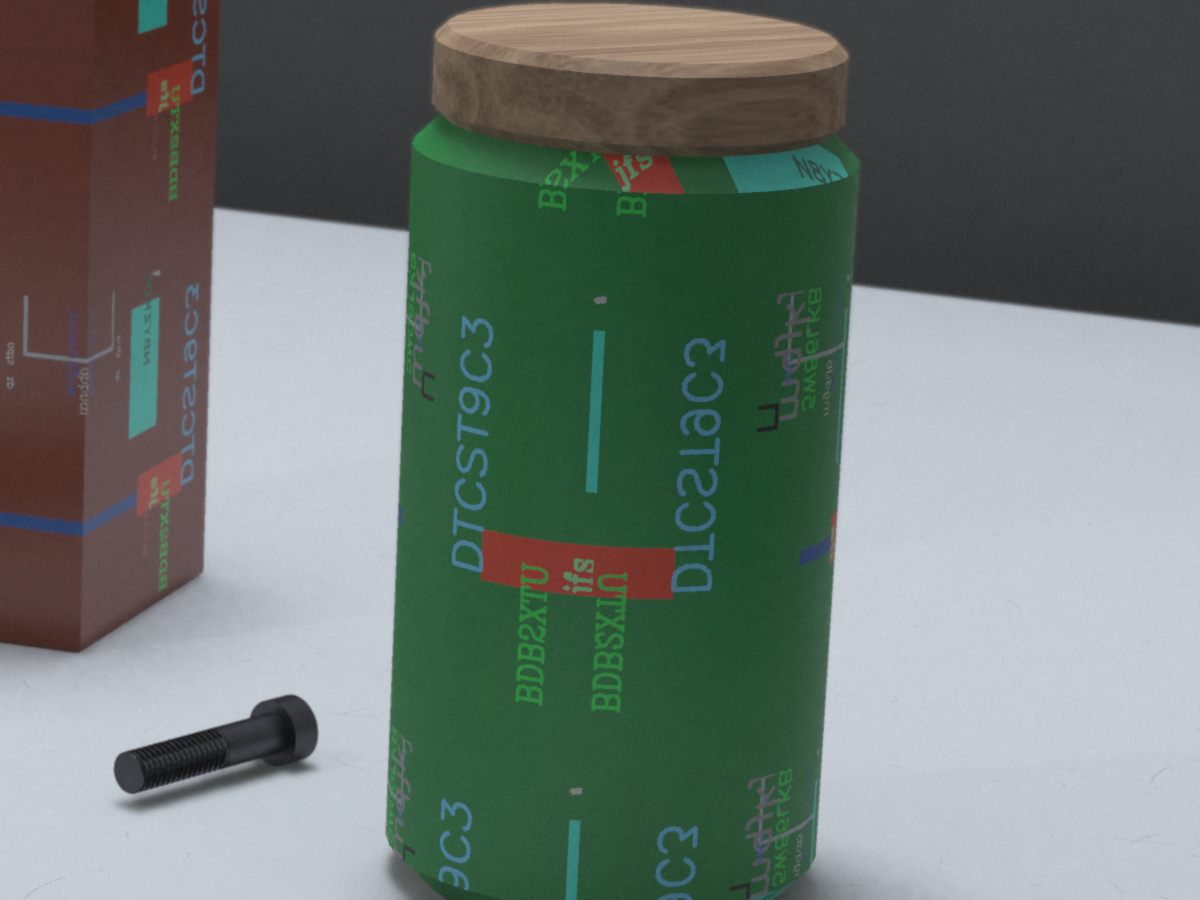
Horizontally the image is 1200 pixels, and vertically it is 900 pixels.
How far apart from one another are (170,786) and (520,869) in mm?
96

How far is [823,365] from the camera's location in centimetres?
72.2

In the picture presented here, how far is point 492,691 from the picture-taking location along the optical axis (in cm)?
72.2

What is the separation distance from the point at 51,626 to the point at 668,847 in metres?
0.194

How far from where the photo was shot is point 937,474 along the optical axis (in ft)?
3.451

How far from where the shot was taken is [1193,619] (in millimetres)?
938

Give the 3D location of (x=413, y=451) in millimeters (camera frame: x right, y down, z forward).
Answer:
(-31, 0, 730)

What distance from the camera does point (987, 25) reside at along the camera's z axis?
4.241 ft

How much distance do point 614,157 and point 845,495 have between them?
1.107 feet

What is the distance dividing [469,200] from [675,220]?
35mm

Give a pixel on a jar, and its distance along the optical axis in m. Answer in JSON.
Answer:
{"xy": [620, 454], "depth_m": 0.706}

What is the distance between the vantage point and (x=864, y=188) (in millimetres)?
1316

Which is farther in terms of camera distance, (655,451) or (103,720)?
(103,720)

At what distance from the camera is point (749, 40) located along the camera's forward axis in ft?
2.376

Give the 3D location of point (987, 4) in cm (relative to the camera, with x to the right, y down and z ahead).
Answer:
(11.4, -13.1, 129.1)

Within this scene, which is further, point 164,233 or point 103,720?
point 164,233

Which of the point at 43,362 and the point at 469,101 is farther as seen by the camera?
the point at 43,362

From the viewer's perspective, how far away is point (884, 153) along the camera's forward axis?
4.304ft
